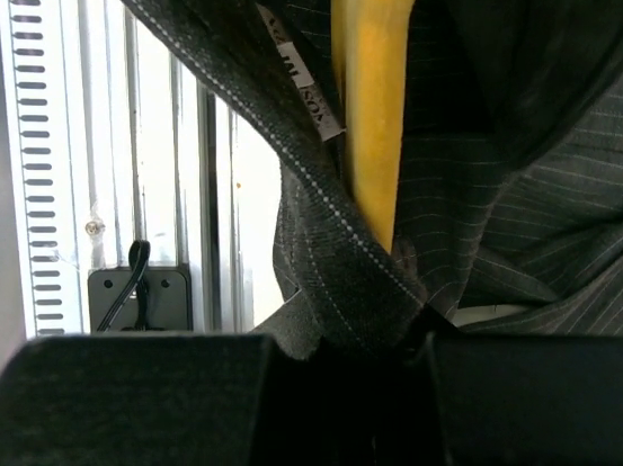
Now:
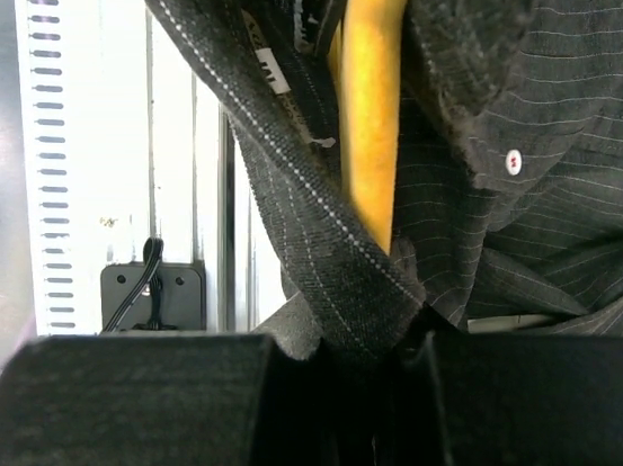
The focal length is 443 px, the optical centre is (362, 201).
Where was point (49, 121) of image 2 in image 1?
[34, 132]
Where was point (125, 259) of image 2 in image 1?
[111, 264]
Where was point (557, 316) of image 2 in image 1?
[532, 304]
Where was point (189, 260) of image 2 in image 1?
[174, 263]
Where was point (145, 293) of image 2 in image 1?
[132, 296]
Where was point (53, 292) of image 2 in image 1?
[42, 299]
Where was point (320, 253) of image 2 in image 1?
moved
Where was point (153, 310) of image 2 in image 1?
[140, 313]
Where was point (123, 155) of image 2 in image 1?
[108, 164]
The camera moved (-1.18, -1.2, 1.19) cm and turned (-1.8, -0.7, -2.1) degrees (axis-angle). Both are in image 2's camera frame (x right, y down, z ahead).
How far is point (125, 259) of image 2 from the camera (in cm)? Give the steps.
Same point in image 1: (111, 264)
Lens distortion: small
Without the rotation = (111, 264) rotated by (1.8, 0.7, 2.1) degrees = (117, 240)
Disparity in y = 240 − 259 = -19 px
Pixels from centre = 240 − 201 = 39 px
Depth = (focal length × move down − pixels from centre × move ahead) ÷ disparity = (443 × (-1.2) − 39 × 1.19) ÷ (-19) = (-531.6 − 46.41) ÷ (-19) = -578.01 ÷ (-19) = 30.4 cm
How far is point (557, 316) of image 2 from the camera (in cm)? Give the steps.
Same point in image 1: (532, 304)
Lens distortion: small
Without the rotation = (532, 304) rotated by (1.8, 0.7, 2.1) degrees = (533, 296)
Disparity in x = 533 − 557 = -24 px
Pixels from centre = 533 − 362 = 171 px
Depth = (focal length × move right − pixels from centre × move ahead) ÷ disparity = (443 × (-1.18) − 171 × 1.19) ÷ (-24) = (-522.74 − 203.49) ÷ (-24) = -726.23 ÷ (-24) = 30.3 cm
